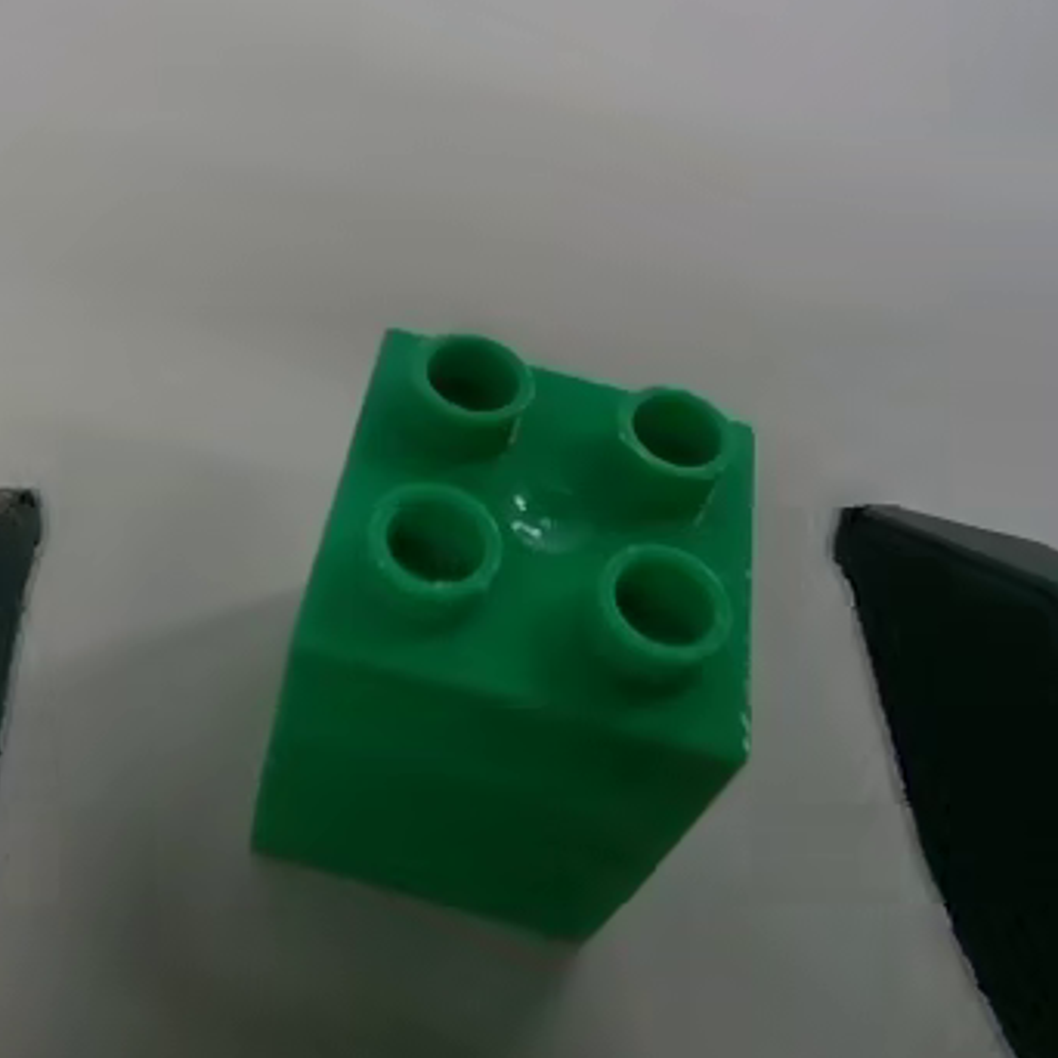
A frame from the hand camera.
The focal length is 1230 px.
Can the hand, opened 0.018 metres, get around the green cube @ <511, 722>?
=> No
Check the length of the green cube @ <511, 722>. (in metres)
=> 0.045 metres
